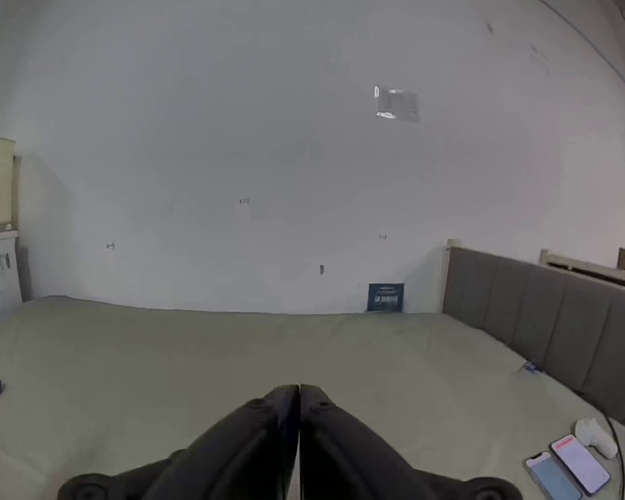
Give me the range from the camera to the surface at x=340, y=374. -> 65.4 cm.
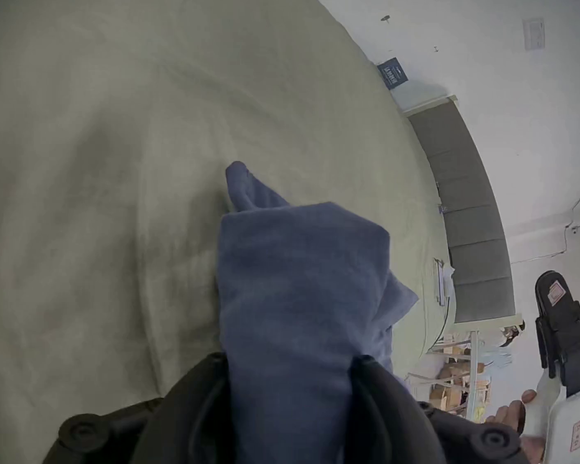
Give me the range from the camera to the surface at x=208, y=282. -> 10.9 cm.
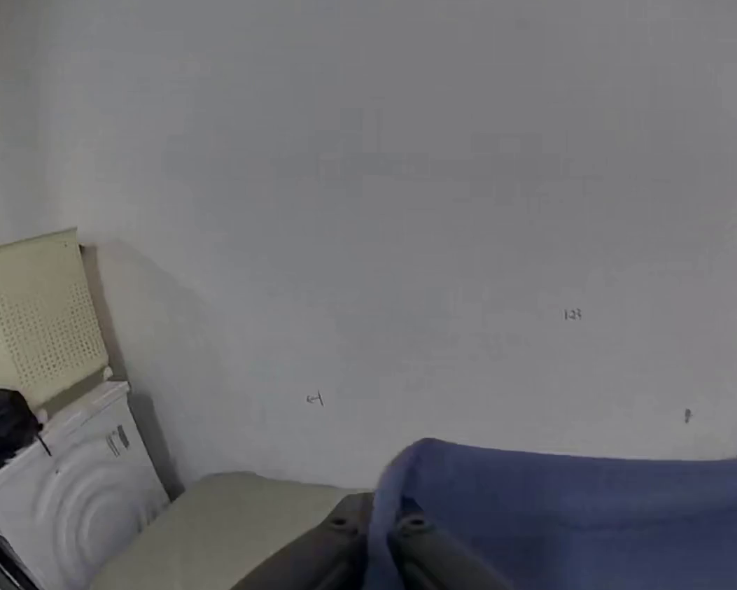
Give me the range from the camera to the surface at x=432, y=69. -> 74.9 cm.
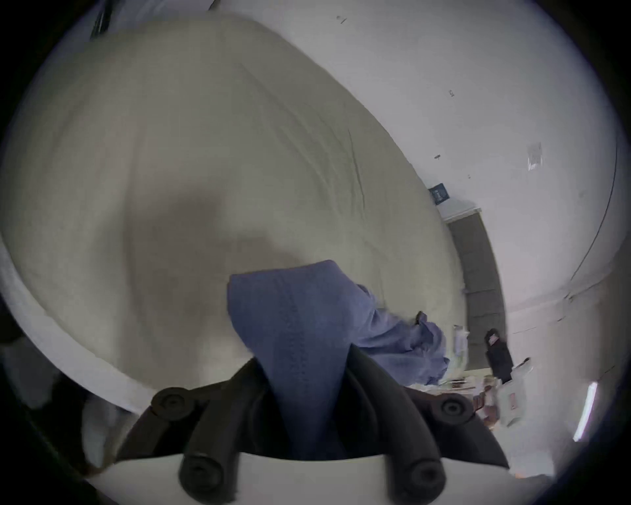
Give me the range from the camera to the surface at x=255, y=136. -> 21.7 cm.
